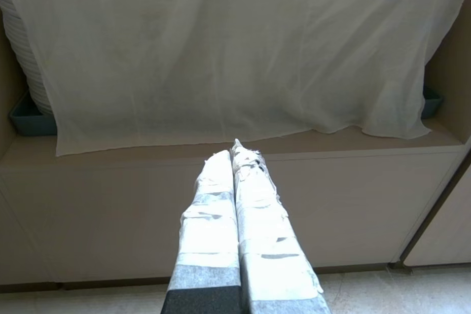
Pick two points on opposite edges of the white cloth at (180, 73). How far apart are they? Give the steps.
Actual span ≈ 63.7 cm
Opposite edges: (41, 73), (423, 73)
Apparent span = 423 − 41 = 382 px
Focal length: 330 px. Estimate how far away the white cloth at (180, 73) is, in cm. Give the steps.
Depth = focal length × actual span ÷ apparent span = 330 × 63.7 ÷ 382 = 55.0 cm
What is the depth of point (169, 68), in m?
0.550
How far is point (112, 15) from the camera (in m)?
0.490
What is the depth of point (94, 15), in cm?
48.7
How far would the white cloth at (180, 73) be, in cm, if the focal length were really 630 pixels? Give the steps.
Depth = focal length × actual span ÷ apparent span = 630 × 63.7 ÷ 382 = 105.1 cm
